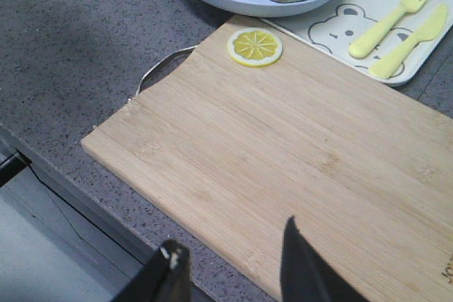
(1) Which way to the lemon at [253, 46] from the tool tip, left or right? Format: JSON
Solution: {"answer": "right"}
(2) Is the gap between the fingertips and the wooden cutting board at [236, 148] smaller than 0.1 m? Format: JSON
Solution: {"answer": false}
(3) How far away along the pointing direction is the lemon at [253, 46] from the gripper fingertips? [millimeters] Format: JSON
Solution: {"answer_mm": 348}
